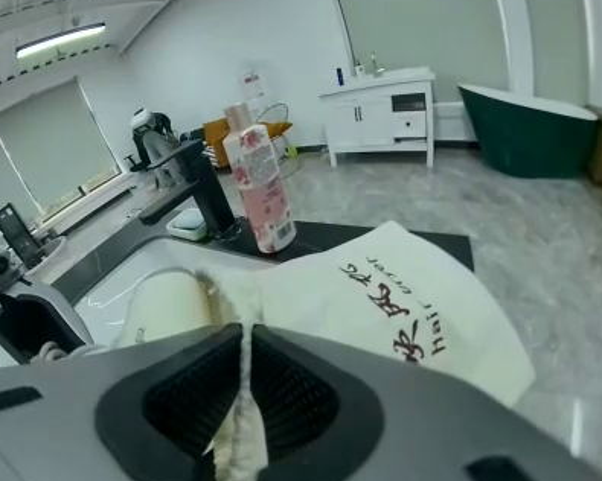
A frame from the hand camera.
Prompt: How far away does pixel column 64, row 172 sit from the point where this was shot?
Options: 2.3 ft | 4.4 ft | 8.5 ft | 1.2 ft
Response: 8.5 ft

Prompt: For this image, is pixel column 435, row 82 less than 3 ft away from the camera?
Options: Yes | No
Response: No

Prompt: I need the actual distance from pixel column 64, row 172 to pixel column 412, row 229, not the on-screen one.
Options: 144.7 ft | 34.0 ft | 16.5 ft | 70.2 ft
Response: 16.5 ft

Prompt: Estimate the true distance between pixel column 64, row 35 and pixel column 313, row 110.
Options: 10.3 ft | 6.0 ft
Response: 10.3 ft

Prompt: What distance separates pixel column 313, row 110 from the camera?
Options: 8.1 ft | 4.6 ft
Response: 8.1 ft

